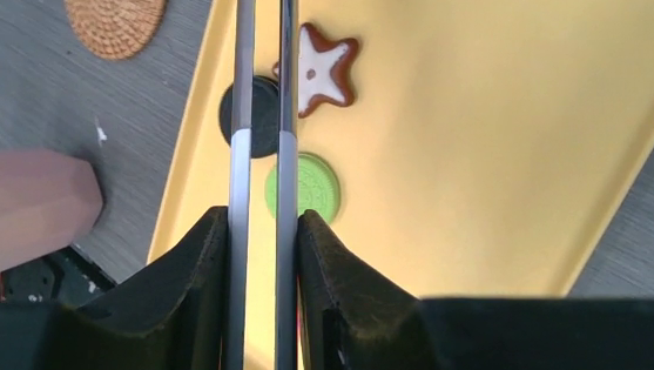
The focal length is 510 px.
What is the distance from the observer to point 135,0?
1.029 ft

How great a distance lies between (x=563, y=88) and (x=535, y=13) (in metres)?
0.034

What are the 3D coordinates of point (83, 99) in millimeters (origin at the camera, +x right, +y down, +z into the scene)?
(-182, -64, 360)

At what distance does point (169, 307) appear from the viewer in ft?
0.250

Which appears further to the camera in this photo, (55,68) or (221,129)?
(55,68)

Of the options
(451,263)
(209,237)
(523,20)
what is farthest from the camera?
(451,263)

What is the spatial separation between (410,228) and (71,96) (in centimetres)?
27.2

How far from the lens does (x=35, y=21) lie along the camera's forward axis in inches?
14.56

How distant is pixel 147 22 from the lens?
31.4 centimetres

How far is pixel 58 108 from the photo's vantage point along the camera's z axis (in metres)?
0.374

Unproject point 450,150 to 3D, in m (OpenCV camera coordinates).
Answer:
(0.058, -0.016, 0.248)

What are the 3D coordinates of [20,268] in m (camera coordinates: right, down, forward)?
(-0.265, 0.073, 0.415)

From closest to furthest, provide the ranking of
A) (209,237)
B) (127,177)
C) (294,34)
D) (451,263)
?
(209,237), (294,34), (451,263), (127,177)

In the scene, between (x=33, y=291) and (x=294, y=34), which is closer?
(x=294, y=34)

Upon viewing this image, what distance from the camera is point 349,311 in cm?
7.6

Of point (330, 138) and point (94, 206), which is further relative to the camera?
point (94, 206)

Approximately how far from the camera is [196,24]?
302mm

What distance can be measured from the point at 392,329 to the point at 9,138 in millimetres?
463

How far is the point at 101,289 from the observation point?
0.388 meters

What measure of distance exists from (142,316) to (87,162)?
0.327 meters

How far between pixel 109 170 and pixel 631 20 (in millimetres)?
321

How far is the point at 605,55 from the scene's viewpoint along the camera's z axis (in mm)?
214

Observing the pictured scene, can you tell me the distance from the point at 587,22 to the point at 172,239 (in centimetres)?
26.5
